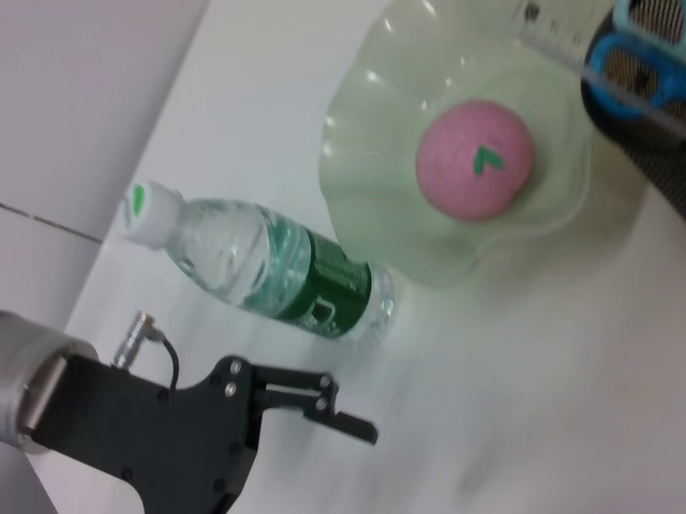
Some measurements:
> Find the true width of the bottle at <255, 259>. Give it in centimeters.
5.7 centimeters
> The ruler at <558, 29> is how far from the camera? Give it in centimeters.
23.9 centimeters
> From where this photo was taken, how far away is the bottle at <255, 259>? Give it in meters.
0.352 meters
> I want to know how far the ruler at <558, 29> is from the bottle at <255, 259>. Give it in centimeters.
19.0 centimeters
